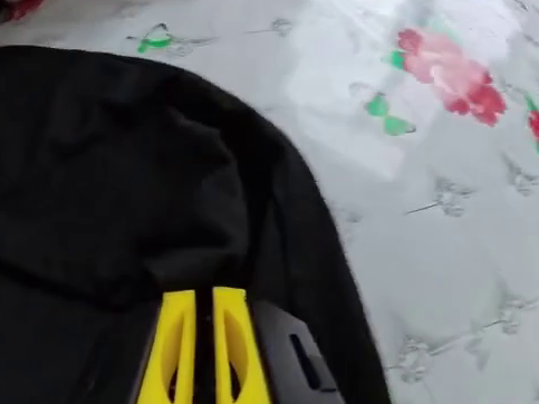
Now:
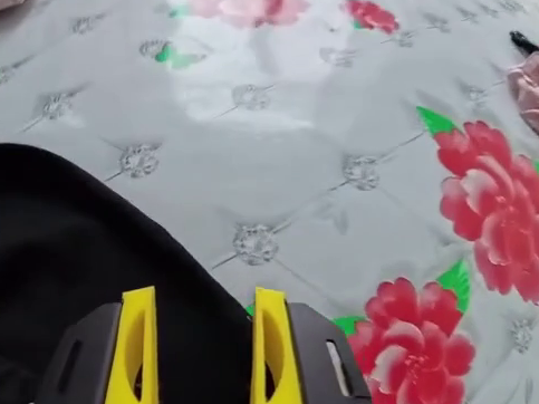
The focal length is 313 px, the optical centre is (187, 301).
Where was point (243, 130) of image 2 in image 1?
[436, 235]
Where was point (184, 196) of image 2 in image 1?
[368, 288]
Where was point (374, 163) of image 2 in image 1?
[521, 309]
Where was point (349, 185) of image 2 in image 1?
[499, 326]
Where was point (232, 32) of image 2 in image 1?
[441, 111]
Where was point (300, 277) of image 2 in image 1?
[435, 403]
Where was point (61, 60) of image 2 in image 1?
[256, 58]
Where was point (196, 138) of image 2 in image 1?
[394, 227]
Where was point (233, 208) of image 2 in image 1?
[407, 317]
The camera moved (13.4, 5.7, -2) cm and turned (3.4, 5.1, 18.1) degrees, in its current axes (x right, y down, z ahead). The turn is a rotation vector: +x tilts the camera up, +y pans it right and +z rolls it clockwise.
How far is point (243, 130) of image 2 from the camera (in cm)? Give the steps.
Same point in image 1: (436, 235)
Lens distortion: too large to triangulate
Estimated depth ≈ 29.3 cm
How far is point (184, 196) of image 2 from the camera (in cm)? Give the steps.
Same point in image 1: (368, 288)
Lens distortion: too large to triangulate
Estimated depth ≈ 29.1 cm
